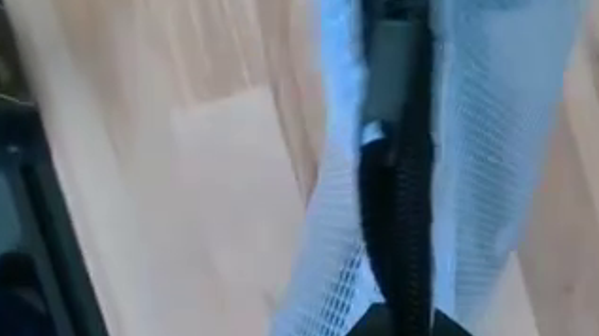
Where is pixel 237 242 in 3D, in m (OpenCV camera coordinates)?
(-0.026, 0.032, 0.264)

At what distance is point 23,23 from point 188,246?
0.114 metres

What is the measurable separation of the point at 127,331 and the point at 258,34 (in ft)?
0.452

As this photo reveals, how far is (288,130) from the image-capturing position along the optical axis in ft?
0.888

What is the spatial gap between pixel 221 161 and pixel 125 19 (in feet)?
0.233

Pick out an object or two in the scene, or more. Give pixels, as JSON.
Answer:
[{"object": "dark zipper strip", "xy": [396, 249]}]

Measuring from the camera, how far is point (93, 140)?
26.5cm

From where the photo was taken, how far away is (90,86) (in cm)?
26.7

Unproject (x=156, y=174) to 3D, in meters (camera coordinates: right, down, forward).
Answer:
(-0.060, 0.003, 0.265)

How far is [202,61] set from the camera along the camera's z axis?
0.889 feet

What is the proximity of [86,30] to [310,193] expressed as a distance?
0.115 metres

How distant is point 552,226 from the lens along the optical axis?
274mm

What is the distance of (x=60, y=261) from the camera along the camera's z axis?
259 mm

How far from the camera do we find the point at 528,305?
10.66 inches

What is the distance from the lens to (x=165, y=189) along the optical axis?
26.5 cm
